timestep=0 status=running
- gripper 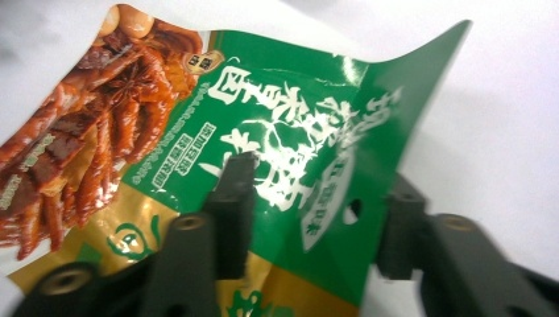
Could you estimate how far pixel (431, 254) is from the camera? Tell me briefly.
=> Measured from the camera, pixel (431, 254) is 62 millimeters away.
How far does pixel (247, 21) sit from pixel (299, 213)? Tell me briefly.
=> Pixel (299, 213) and pixel (247, 21) are 147 millimeters apart.
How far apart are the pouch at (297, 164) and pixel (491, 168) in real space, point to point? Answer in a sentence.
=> The segment joining the pouch at (297, 164) and pixel (491, 168) has a length of 87 millimeters.
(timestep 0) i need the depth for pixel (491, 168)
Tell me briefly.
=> The range from the camera to pixel (491, 168) is 127 millimeters.
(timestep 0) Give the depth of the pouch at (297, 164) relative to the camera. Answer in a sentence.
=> From where the picture was taken, the pouch at (297, 164) is about 124 millimeters away.
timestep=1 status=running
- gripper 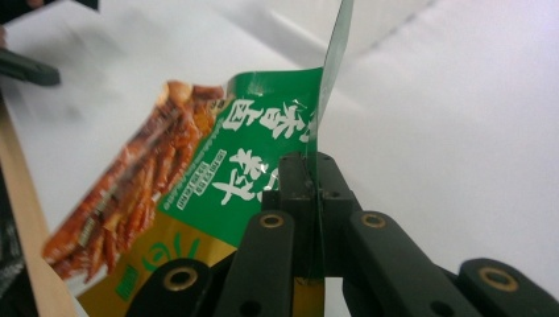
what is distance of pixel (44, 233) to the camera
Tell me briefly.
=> The distance between the lens and pixel (44, 233) is 204 millimeters.
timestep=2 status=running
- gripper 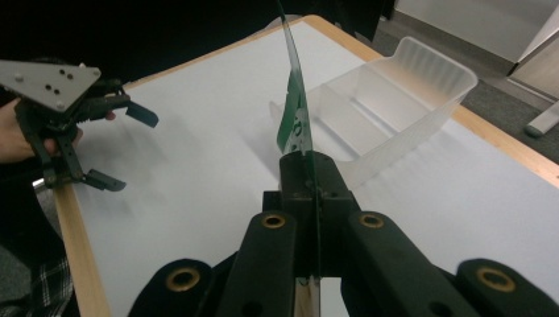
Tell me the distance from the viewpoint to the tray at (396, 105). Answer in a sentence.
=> From the lens, the tray at (396, 105) is about 415 millimeters away.
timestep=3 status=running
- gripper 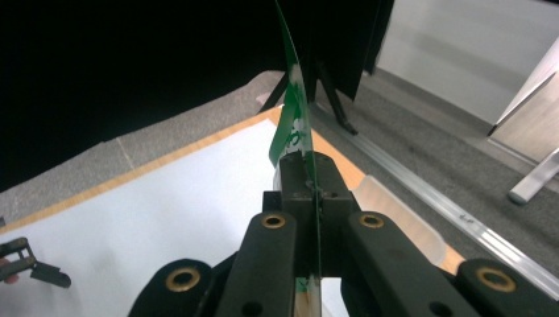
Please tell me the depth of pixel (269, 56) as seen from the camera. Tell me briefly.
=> Pixel (269, 56) lies at roughly 1655 millimeters from the camera.
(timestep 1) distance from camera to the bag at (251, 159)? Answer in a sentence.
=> From the lens, the bag at (251, 159) is about 198 millimeters away.
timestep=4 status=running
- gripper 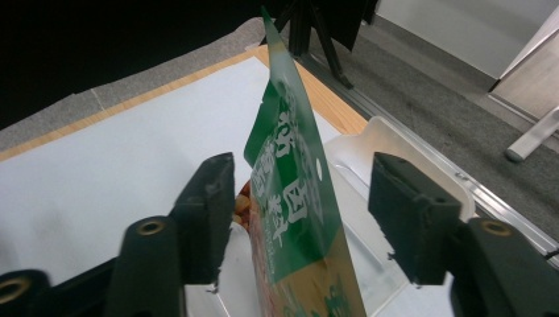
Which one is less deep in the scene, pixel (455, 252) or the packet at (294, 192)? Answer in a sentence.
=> Measured from the camera, the closer of pixel (455, 252) and the packet at (294, 192) is pixel (455, 252).
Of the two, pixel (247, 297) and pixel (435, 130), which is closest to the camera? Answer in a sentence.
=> In the depth comparison of pixel (247, 297) and pixel (435, 130), the closer one is pixel (247, 297).
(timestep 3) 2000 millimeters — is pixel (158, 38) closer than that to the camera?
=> Yes.
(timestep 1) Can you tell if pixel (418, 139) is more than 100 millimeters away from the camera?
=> Yes.
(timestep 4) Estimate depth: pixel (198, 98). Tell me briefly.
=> Pixel (198, 98) appears at a camera distance of 424 millimeters.
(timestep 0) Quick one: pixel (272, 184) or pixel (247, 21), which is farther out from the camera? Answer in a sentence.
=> Seen from the camera, of pixel (247, 21) and pixel (272, 184) the further one is pixel (247, 21).
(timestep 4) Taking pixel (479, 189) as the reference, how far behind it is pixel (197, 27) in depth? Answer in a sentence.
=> The depth gap between pixel (479, 189) and the farther pixel (197, 27) is 259 millimeters.
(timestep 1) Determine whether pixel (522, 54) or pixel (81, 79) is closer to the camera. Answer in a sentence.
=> When pixel (522, 54) and pixel (81, 79) are compared by distance to the camera, the closer is pixel (522, 54).
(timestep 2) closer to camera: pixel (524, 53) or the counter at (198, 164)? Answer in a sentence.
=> Weighing pixel (524, 53) against the counter at (198, 164) for camera distance, the nearer is the counter at (198, 164).
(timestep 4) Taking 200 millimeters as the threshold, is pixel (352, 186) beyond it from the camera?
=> Yes.
